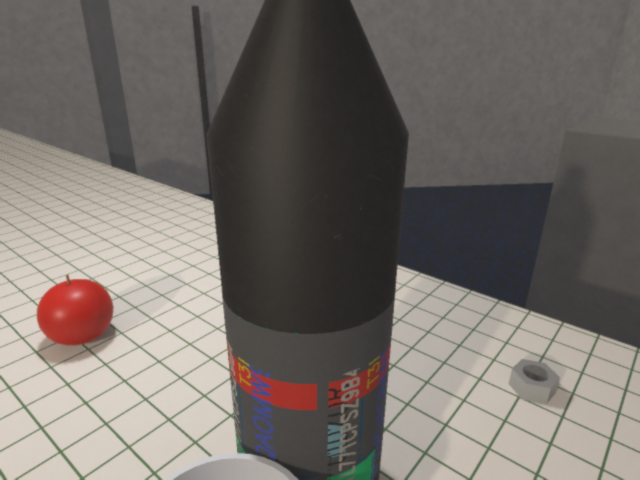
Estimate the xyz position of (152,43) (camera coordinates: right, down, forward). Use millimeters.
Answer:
(-1208, -1417, 3248)

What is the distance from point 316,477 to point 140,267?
424 mm

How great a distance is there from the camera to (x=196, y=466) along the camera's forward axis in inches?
8.73

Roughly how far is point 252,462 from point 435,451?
0.16m

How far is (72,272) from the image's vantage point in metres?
0.56

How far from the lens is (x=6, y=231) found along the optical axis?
0.68 metres

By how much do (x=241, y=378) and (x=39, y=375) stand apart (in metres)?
0.27

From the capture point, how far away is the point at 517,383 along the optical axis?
14.68 inches

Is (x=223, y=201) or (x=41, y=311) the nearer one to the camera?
(x=223, y=201)

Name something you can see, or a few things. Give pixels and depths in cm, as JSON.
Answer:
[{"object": "nut", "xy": [532, 387], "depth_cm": 36.2}]

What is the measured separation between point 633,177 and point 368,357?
4.462ft

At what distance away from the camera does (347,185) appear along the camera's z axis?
0.17 metres

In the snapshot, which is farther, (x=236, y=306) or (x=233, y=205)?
(x=236, y=306)

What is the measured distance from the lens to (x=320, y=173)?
163 mm

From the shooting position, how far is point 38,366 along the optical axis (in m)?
0.40

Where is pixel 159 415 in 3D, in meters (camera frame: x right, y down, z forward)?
(-0.125, 0.137, 0.352)

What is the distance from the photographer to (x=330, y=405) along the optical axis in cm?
21.0

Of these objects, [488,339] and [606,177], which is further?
[606,177]
